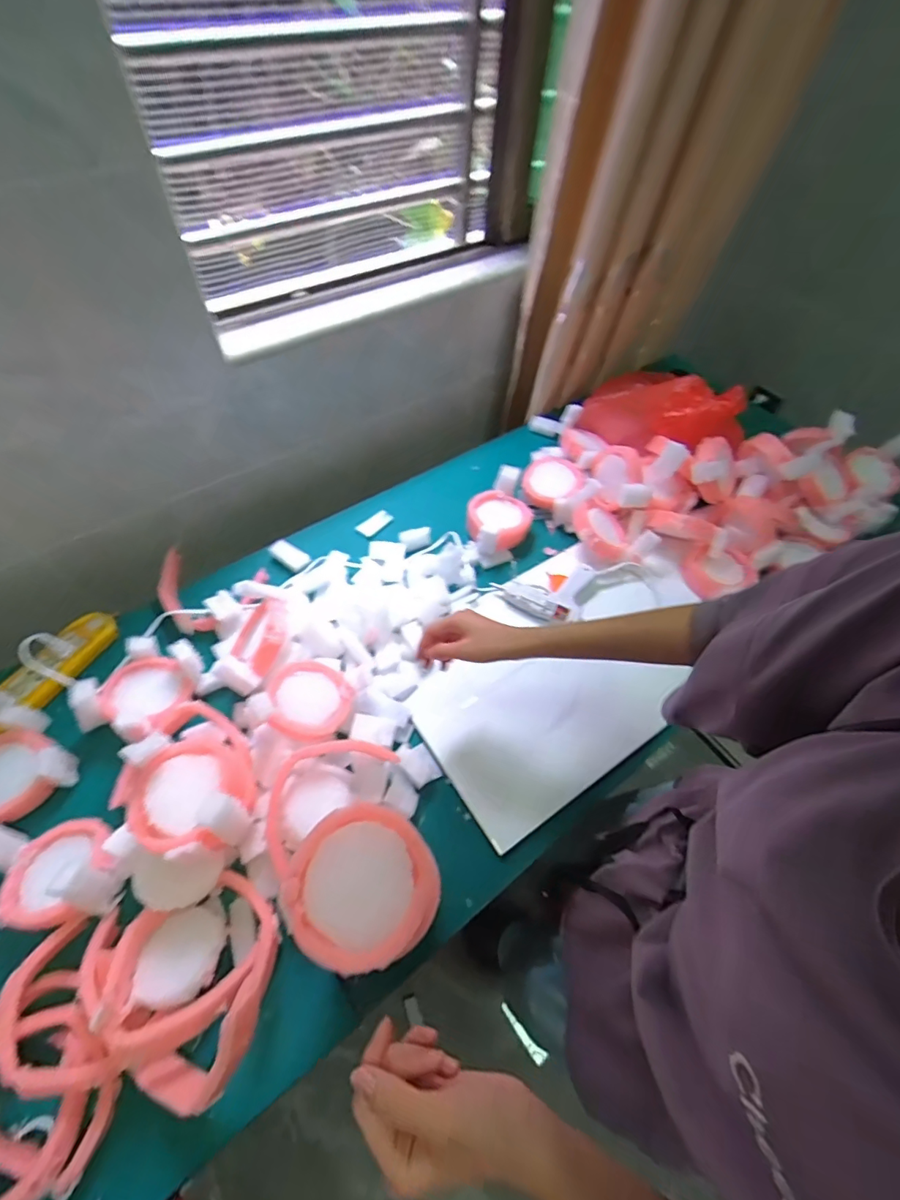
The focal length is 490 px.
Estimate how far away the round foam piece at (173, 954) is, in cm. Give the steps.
Endpoints: (208, 900), (167, 1010)
Actual size ~ 11.2 cm
Size in pixels = sqrt((208 - 167)**2 + (1010 - 900)**2) = 117 px
Distance from the camera = focal length * actual size / size in pixels = 490 * 11.2 / 117 = 46.9 cm
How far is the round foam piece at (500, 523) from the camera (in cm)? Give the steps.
Endpoints: (466, 518), (534, 518)
Actual size ~ 11.4 cm
Size in pixels = 534 - 466 = 68 px
Distance from the camera = focal length * actual size / size in pixels = 490 * 11.4 / 68 = 82.1 cm
